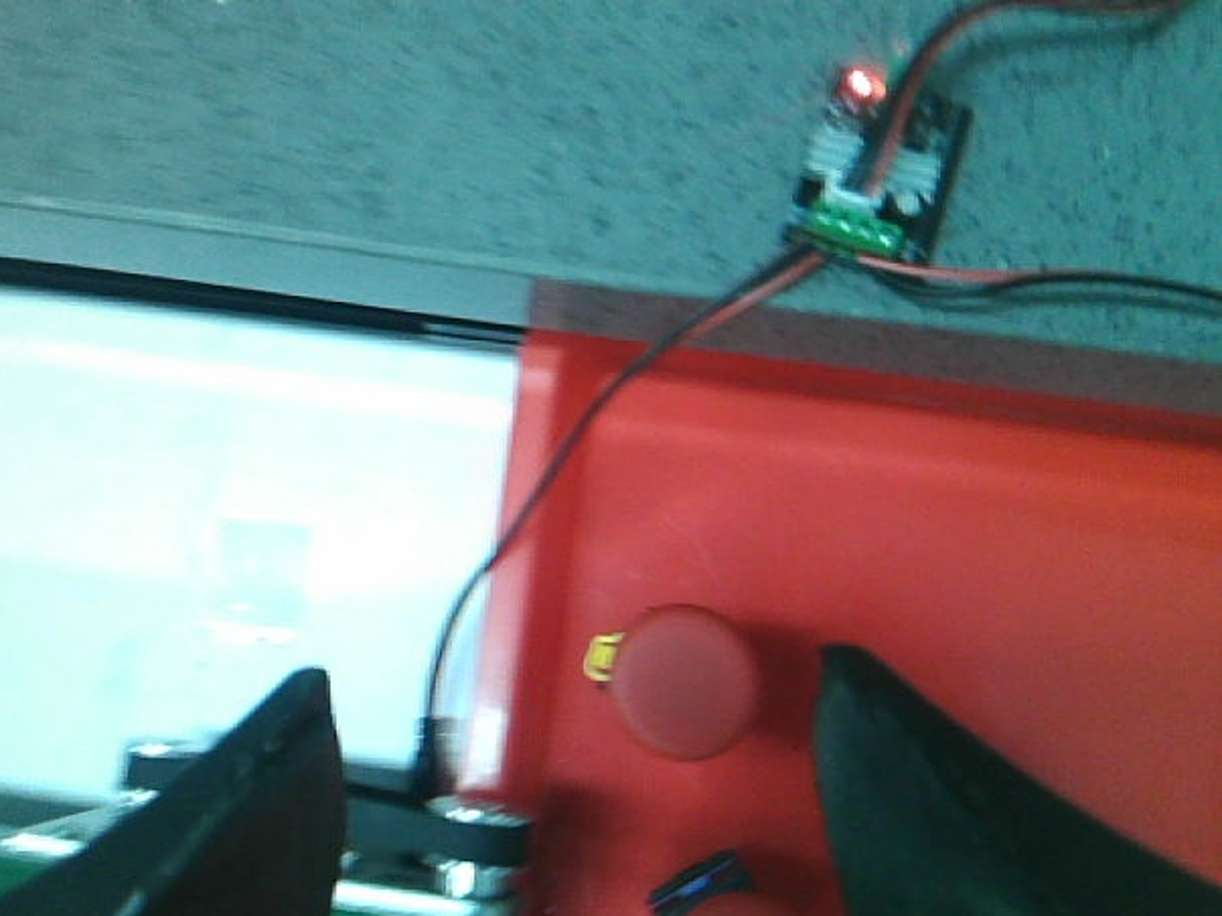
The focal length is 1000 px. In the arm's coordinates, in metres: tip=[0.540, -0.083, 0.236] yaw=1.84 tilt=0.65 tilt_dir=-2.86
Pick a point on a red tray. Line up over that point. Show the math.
Red tray: pixel (900, 550)
Spot straight below the gripper: (597, 752)
Error right in the picture ≈ 0.100 m
Error up in the picture ≈ 0.061 m
Picture right, in the arm's axes = (cos(yaw), sin(yaw)) = (cos(1.84), sin(1.84)) = (-0.266, 0.964)
Picture up, in the arm's axes = (-sin(yaw), cos(yaw)) = (-0.964, -0.266)
Move = error right × picture right + error up × picture up = 0.100 × (-0.266, 0.964) + 0.061 × (-0.964, -0.266) = (-0.085, 0.080) m
New position = tip + move = (0.540, -0.083) + (-0.085, 0.080) = (0.455, -0.003) m
Length of the move = √((-0.085)² + 0.080²) = 0.117 m
Lined up before moving (within 0.02 m)? 0.117 ≥ 0.02, so no
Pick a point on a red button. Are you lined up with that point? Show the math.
Red button: pixel (685, 679)
Spot straight below the gripper: (597, 752)
Error right in the picture ≈ 0.022 m
Error up in the picture ≈ 0.016 m
Picture right, in the arm's axes = (cos(yaw), sin(yaw)) = (cos(1.84), sin(1.84)) = (-0.266, 0.964)
Picture up, in the arm's axes = (-sin(yaw), cos(yaw)) = (-0.964, -0.266)
Move = error right × picture right + error up × picture up = 0.022 × (-0.266, 0.964) + 0.016 × (-0.964, -0.266) = (-0.021, 0.017) m
New position = tip + move = (0.540, -0.083) + (-0.021, 0.017) = (0.519, -0.066) m
Length of the move = √((-0.021)² + 0.017²) = 0.027 m
Lined up (within 0.02 m)? 0.027 ≥ 0.02, so no
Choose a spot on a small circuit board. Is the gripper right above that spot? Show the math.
Small circuit board: pixel (878, 175)
Spot straight below the gripper: (597, 752)
Error right in the picture ≈ 0.069 m
Error up in the picture ≈ 0.127 m
Picture right, in the arm's axes = (cos(yaw), sin(yaw)) = (cos(1.84), sin(1.84)) = (-0.266, 0.964)
Picture up, in the arm's axes = (-sin(yaw), cos(yaw)) = (-0.964, -0.266)
Move = error right × picture right + error up × picture up = 0.069 × (-0.266, 0.964) + 0.127 × (-0.964, -0.266) = (-0.141, 0.033) m
New position = tip + move = (0.540, -0.083) + (-0.141, 0.033) = (0.399, -0.050) m
Length of the move = √((-0.141)² + 0.033²) = 0.145 m
Lined up (within 0.02 m)? 0.145 ≥ 0.02, so no
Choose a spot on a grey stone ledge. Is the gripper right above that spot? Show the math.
Grey stone ledge: pixel (331, 102)
Spot straight below the gripper: (597, 752)
Error right in the picture ≈ -0.064 m
Error up in the picture ≈ 0.162 m
Picture right, in the arm's axes = (cos(yaw), sin(yaw)) = (cos(1.84), sin(1.84)) = (-0.266, 0.964)
Picture up, in the arm's axes = (-sin(yaw), cos(yaw)) = (-0.964, -0.266)
Move = error right × picture right + error up × picture up = -0.064 × (-0.266, 0.964) + 0.162 × (-0.964, -0.266) = (-0.139, -0.105) m
New position = tip + move = (0.540, -0.083) + (-0.139, -0.105) = (0.401, -0.188) m
Length of the move = √((-0.139)² + (-0.105)²) = 0.174 m
Lined up (within 0.02 m)? 0.174 ≥ 0.02, so no
